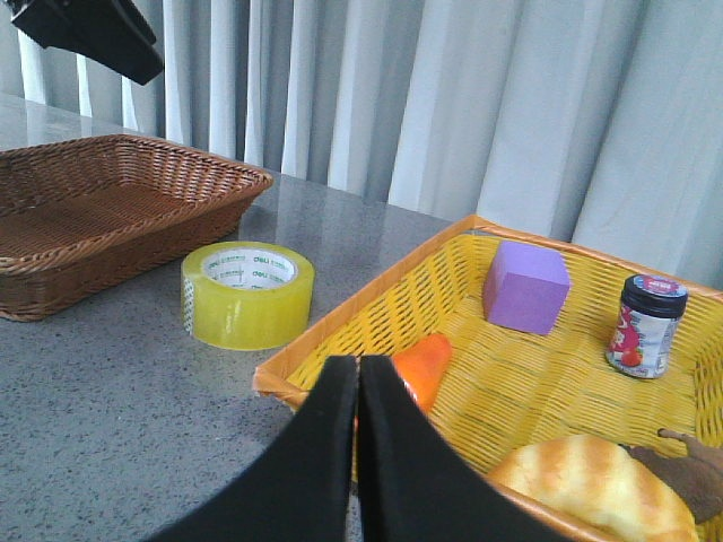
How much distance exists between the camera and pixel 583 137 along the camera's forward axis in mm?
708

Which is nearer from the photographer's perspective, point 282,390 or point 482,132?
point 282,390

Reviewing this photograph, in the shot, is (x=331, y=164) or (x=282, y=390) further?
(x=331, y=164)

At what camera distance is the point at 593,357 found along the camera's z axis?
0.496 metres

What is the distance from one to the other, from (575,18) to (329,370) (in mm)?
675

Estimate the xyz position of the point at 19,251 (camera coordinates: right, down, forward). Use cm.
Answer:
(-31.7, -0.6, 52.7)

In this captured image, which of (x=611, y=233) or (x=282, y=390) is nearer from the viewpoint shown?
(x=282, y=390)

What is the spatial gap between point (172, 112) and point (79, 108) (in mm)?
250

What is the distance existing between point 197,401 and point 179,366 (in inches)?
1.67

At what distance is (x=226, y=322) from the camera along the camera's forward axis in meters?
0.435

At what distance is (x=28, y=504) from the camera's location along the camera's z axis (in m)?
0.299

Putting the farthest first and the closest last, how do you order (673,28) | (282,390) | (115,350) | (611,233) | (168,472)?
1. (611,233)
2. (673,28)
3. (115,350)
4. (168,472)
5. (282,390)

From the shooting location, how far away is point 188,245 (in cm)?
56.8

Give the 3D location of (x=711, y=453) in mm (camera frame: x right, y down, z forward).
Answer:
(218, 121, 346)

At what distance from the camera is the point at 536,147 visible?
0.715 metres

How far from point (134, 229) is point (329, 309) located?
0.183 m

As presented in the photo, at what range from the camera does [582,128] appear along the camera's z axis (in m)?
0.703

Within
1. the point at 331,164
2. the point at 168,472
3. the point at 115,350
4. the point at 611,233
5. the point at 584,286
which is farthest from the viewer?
the point at 331,164

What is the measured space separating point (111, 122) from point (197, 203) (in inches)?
23.11

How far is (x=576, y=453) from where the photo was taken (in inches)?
12.10

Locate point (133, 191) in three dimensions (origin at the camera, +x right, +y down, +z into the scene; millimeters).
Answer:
(-276, -82, 691)

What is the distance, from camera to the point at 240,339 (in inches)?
17.35

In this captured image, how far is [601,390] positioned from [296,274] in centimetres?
26.8
